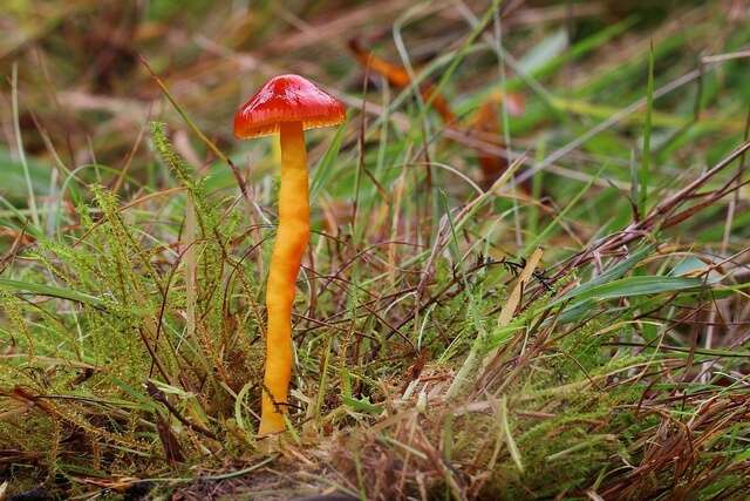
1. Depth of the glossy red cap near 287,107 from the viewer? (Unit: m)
about 0.272 meters
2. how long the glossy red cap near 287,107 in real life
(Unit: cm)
about 2.1 centimeters
